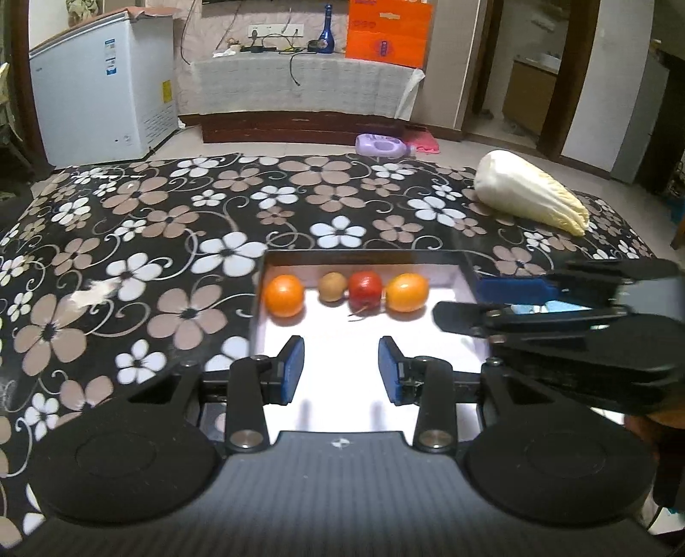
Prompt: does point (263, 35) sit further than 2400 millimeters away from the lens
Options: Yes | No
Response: No

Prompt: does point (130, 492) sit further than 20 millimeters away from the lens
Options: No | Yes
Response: Yes

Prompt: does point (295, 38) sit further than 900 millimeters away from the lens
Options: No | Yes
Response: Yes

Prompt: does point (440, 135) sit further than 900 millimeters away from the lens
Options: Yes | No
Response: Yes

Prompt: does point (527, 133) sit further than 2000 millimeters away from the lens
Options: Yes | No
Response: Yes

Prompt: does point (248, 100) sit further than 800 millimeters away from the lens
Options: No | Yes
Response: Yes

